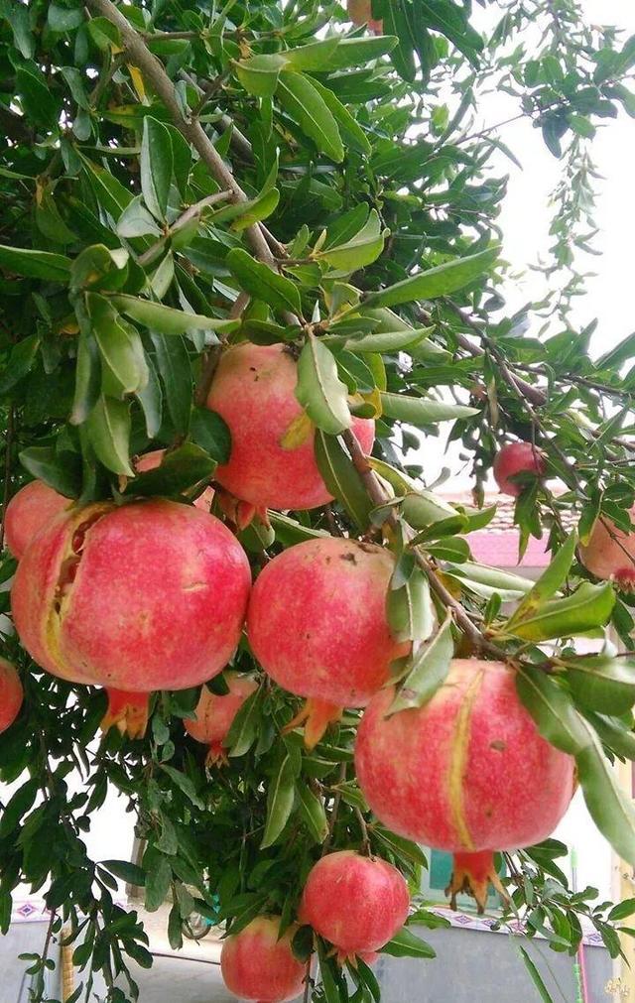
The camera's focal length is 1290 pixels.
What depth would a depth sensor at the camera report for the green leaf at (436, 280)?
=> 23.6 inches.
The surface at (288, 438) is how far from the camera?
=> 22.9 inches.
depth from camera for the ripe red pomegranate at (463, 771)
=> 20.3 inches.
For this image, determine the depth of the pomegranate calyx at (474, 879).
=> 21.5 inches.
